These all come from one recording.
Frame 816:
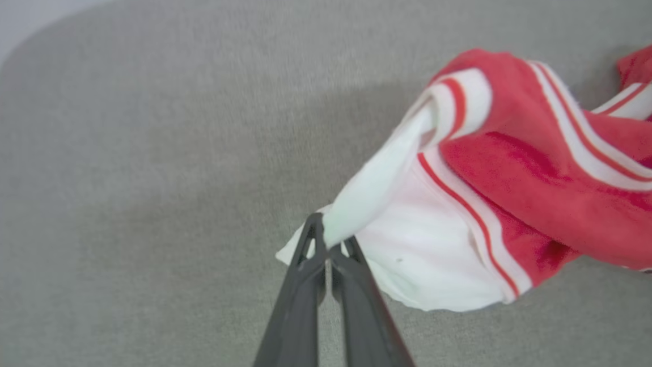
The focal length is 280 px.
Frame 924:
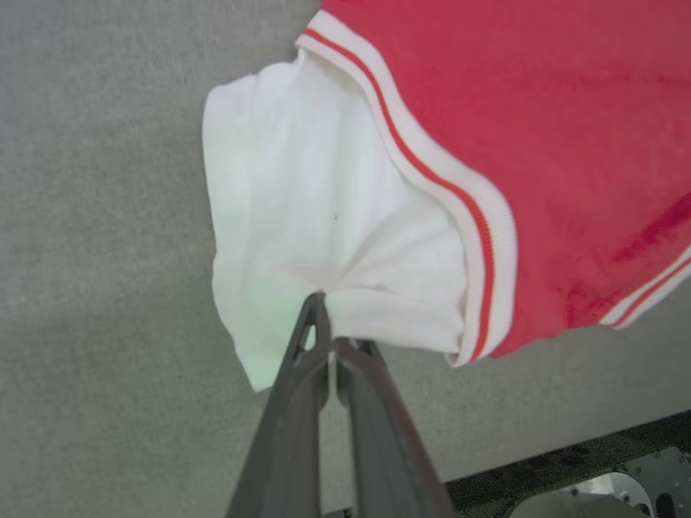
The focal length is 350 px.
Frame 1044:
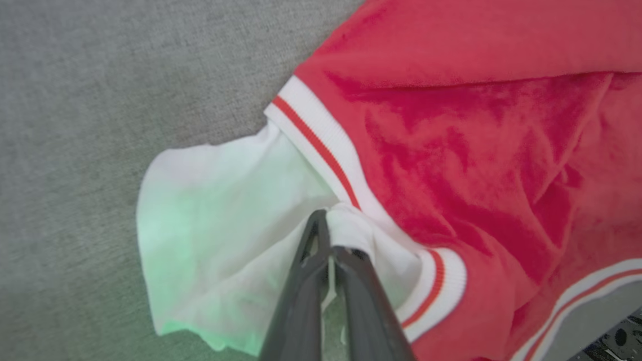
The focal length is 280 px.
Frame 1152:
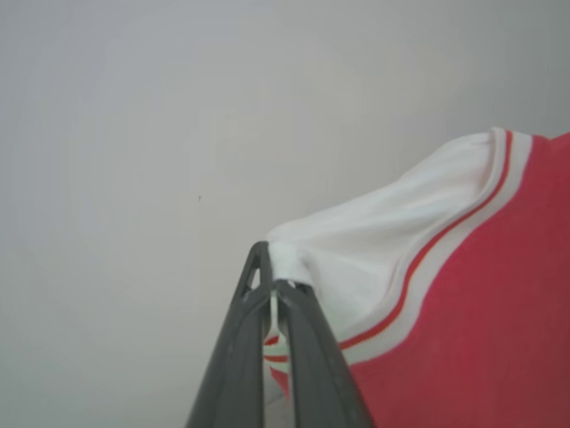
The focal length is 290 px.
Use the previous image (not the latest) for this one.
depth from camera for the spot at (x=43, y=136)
12.0 centimetres

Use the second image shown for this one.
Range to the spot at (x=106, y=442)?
16.2 centimetres

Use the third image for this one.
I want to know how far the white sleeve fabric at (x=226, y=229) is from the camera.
11.9 centimetres

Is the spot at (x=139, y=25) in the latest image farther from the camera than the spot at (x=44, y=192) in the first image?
yes

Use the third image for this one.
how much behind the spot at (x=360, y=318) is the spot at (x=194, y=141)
6.3 centimetres

